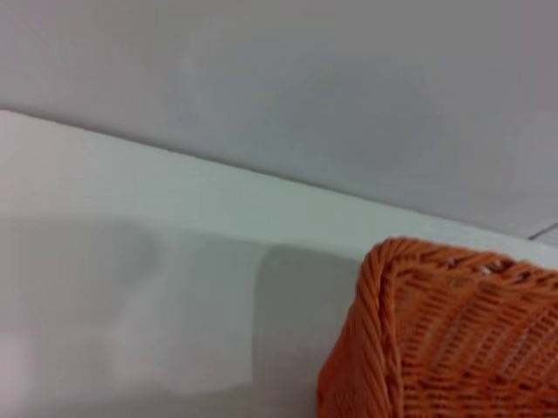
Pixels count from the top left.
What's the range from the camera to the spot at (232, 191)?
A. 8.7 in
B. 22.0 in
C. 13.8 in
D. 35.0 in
C. 13.8 in
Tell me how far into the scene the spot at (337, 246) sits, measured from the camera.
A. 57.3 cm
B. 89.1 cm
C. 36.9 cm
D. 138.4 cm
C. 36.9 cm
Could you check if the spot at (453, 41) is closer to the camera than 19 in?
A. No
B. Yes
B. Yes
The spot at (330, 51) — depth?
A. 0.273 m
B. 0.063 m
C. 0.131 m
A. 0.273 m
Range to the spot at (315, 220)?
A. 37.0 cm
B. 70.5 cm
A. 37.0 cm
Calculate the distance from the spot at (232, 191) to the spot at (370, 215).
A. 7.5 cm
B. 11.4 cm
B. 11.4 cm
